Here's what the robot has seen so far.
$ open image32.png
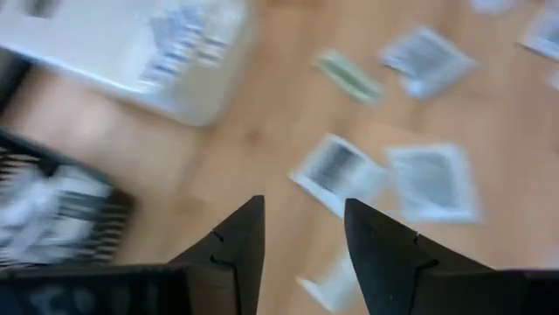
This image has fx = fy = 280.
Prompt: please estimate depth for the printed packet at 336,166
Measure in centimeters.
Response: 22.2

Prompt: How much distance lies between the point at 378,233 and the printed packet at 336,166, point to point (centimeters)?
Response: 14.7

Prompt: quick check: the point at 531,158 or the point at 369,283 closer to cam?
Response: point at 369,283

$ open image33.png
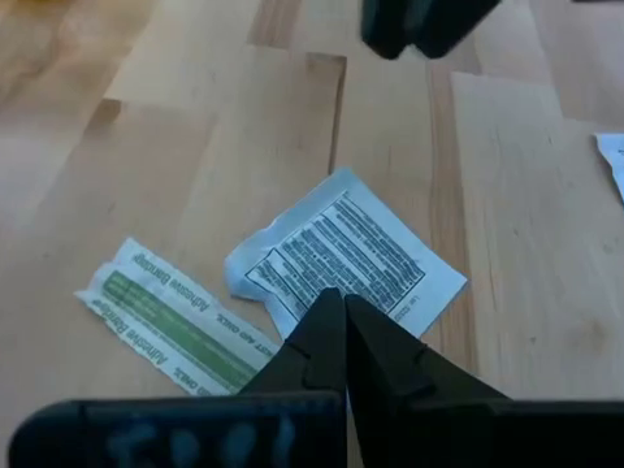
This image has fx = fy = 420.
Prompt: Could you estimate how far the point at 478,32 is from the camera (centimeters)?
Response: 19.1

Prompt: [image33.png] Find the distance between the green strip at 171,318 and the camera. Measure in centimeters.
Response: 10.8

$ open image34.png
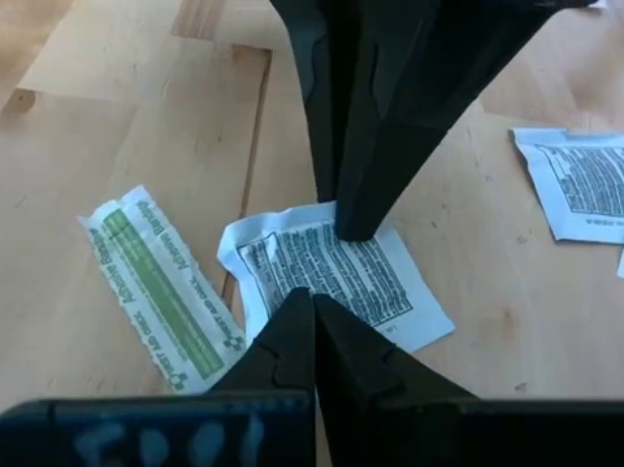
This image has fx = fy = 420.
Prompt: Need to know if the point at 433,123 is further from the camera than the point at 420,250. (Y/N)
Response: N.

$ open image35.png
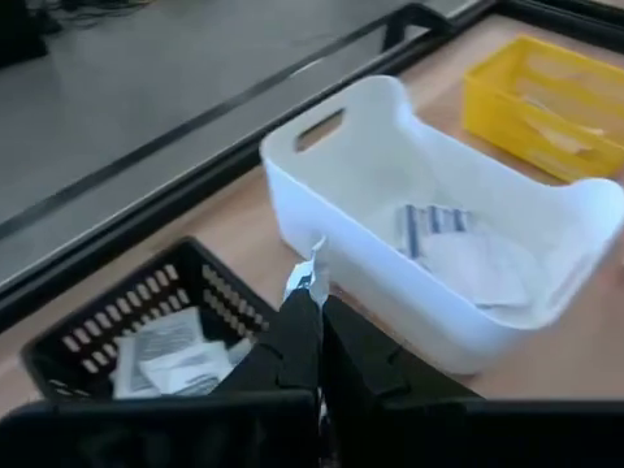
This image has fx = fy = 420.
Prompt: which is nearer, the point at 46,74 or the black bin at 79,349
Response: black bin at 79,349

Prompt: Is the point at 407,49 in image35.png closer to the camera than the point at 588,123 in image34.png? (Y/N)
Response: N.

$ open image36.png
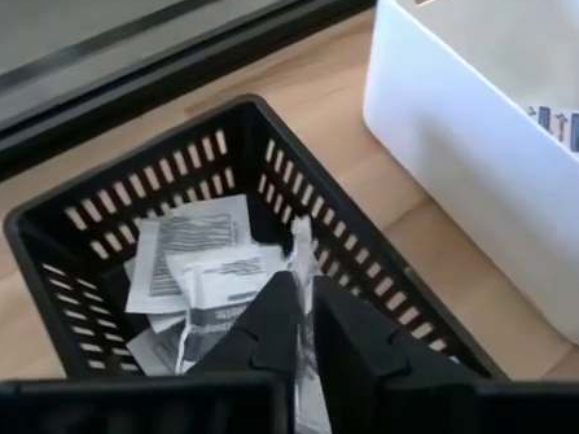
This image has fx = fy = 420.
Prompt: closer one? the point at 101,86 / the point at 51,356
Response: point at 51,356

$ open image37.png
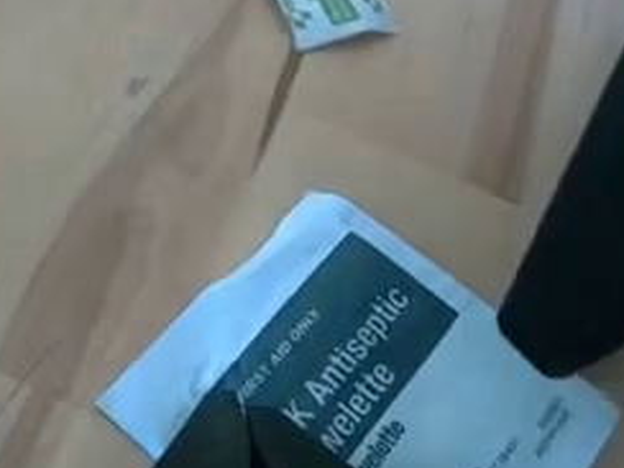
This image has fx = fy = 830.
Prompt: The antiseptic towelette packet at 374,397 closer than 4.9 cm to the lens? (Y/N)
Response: N.

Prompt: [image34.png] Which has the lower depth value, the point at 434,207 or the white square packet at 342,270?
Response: white square packet at 342,270

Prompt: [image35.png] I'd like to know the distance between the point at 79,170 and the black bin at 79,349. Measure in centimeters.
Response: 164.4

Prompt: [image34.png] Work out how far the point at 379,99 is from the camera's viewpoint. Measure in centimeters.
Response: 9.6

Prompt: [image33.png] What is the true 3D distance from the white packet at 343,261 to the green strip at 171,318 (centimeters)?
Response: 4.9

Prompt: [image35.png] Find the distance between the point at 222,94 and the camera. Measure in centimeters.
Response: 199.4

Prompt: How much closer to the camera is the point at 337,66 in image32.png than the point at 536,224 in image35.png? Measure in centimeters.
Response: 5.9

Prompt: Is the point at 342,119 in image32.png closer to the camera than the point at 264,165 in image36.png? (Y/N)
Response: N.

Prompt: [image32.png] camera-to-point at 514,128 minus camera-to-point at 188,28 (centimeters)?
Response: -7.4

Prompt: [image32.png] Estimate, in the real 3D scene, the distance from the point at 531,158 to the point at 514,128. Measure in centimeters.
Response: 2.5

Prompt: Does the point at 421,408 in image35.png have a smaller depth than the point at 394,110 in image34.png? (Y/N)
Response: Y.

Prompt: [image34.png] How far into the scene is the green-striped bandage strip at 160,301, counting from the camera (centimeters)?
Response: 10.7

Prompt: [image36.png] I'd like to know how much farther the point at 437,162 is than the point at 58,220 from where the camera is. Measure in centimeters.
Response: 4.7

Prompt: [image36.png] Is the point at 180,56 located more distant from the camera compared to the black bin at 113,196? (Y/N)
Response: Y.

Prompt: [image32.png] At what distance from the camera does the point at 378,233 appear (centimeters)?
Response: 7.6

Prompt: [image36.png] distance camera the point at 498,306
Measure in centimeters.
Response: 20.1

